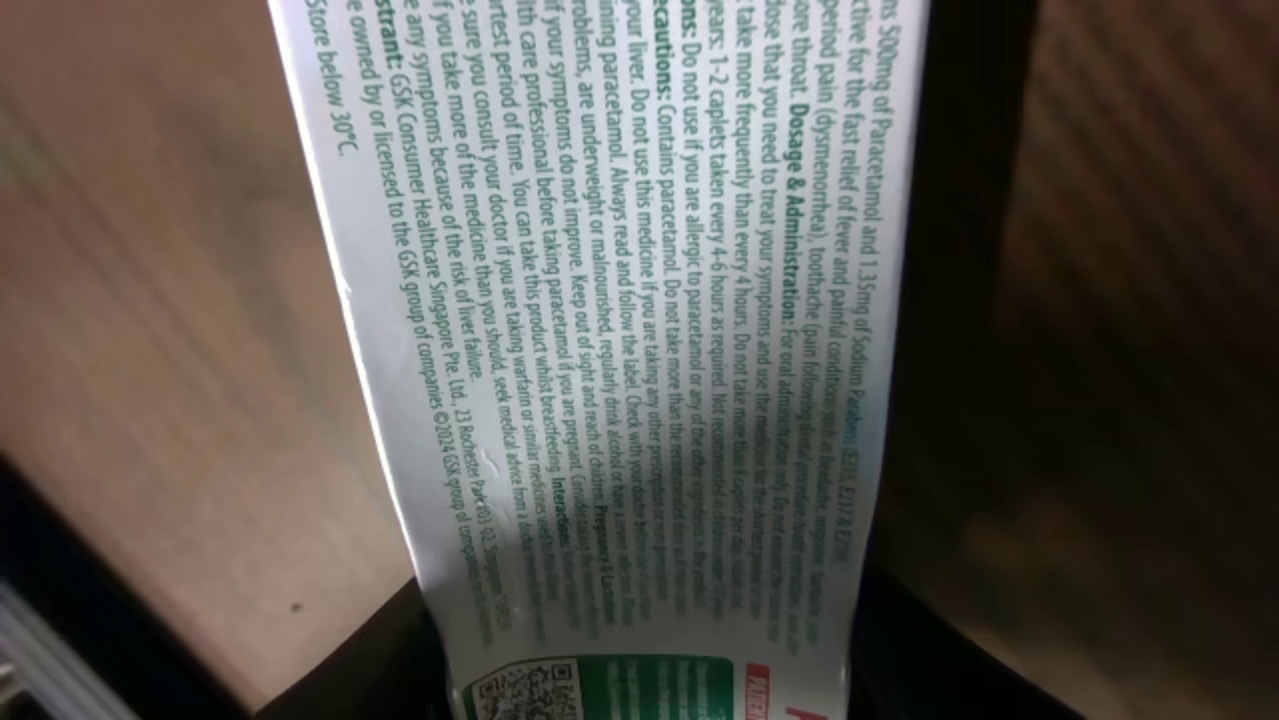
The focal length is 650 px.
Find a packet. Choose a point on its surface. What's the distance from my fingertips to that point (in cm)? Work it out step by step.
Where the fingertips would meet: at (632, 595), depth ≈ 9.5 cm
Packet: at (610, 171), depth ≈ 6.0 cm
Ahead = object depth - fingertip depth = 6.0 - 9.5 = -3.5 cm
Right of the fingertips ≈ -0.2 cm
Down from the fingertips ≈ -5.2 cm
Total distance = √(ahead² + right² + down²) = √((-3.5)² + (-0.2)² + (-5.2)²) = 6.3 cm
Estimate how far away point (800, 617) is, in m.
0.076
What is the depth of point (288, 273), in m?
0.121
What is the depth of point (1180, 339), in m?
0.069
